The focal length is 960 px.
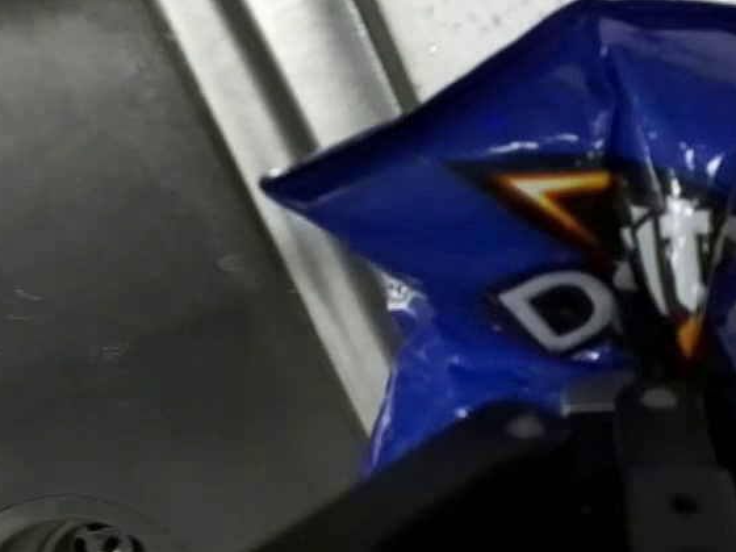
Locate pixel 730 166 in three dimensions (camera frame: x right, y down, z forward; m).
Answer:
(0.053, -0.016, 0.134)

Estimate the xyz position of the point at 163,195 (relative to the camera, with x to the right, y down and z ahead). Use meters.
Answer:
(-0.079, -0.032, 0.387)

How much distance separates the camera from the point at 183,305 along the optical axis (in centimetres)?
40.2

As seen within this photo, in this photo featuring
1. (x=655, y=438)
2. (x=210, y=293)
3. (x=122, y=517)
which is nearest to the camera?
(x=655, y=438)

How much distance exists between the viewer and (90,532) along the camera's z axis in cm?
46.3

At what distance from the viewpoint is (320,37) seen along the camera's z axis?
9.54 inches

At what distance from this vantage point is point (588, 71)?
0.468 feet

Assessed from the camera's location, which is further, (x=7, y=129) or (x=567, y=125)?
(x=7, y=129)

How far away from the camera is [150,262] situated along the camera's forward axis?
0.396 metres

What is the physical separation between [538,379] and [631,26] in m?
0.060

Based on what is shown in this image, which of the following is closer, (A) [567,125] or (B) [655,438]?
(B) [655,438]

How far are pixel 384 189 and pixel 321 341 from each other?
0.126m

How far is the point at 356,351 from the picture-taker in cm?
27.2

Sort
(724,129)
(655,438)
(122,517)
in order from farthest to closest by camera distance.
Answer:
(122,517) → (724,129) → (655,438)

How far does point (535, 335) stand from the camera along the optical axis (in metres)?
0.158

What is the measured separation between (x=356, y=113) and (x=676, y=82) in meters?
0.120

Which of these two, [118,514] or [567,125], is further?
[118,514]

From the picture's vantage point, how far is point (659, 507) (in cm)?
9.4

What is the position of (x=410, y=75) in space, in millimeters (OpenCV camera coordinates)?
(11, -52, 248)

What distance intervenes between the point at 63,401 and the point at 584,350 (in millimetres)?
308

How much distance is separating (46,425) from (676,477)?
364 millimetres

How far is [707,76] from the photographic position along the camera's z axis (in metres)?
0.138
